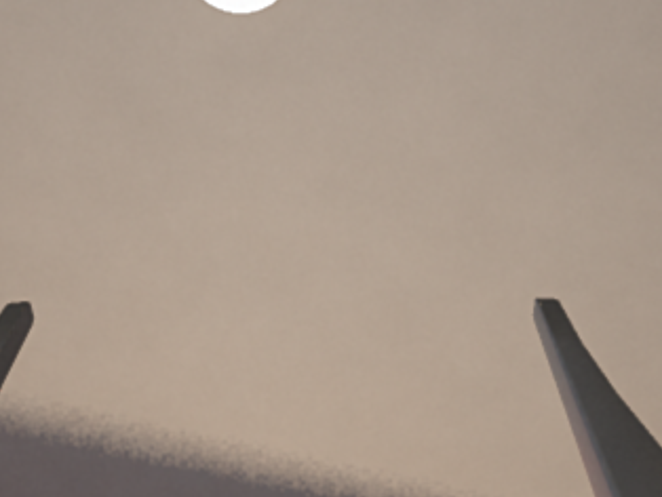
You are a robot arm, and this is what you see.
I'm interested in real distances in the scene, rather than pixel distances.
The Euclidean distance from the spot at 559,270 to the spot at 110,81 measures 30.1 centimeters.
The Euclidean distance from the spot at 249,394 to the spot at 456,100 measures 25.9 centimeters.
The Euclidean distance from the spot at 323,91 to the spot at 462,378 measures 23.1 centimeters.
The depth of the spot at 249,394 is 56.5 centimeters.
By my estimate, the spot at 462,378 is 55.2 centimeters from the camera.
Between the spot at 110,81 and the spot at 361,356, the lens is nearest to the spot at 110,81.
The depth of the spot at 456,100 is 44.3 centimeters.
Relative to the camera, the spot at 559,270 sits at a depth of 50.4 centimeters.
